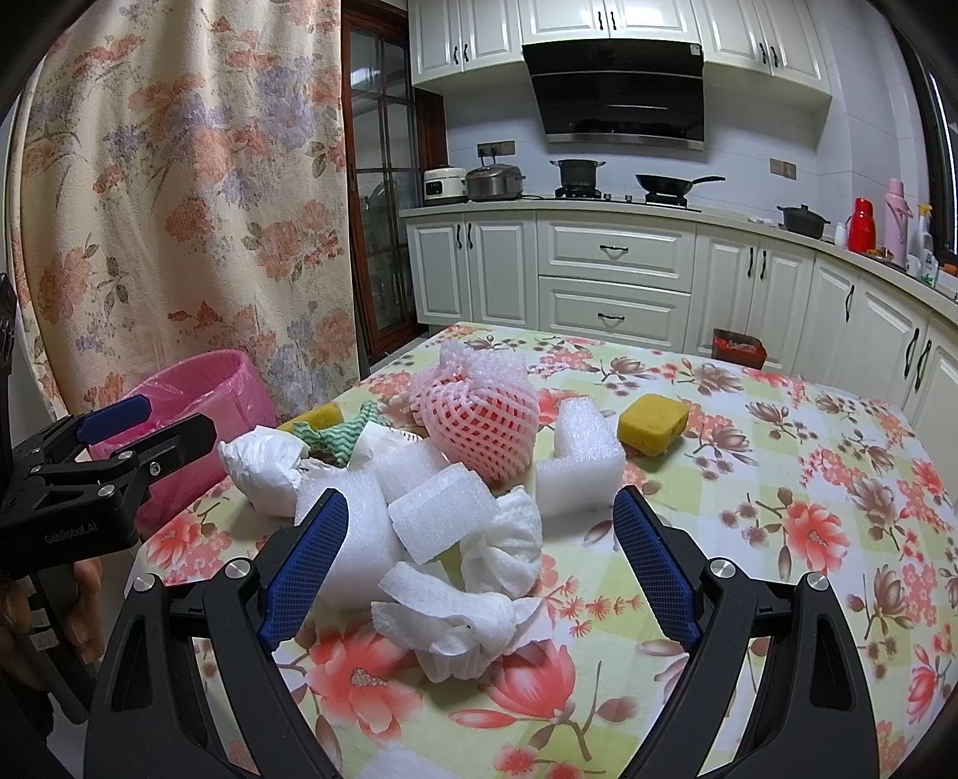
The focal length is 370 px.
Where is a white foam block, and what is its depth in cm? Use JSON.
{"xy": [454, 504], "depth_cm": 18.5}
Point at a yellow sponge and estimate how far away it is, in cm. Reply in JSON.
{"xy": [653, 420], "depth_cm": 29.4}
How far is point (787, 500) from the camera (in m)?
0.225
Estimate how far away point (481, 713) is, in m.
0.138
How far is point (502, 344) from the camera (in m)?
0.536
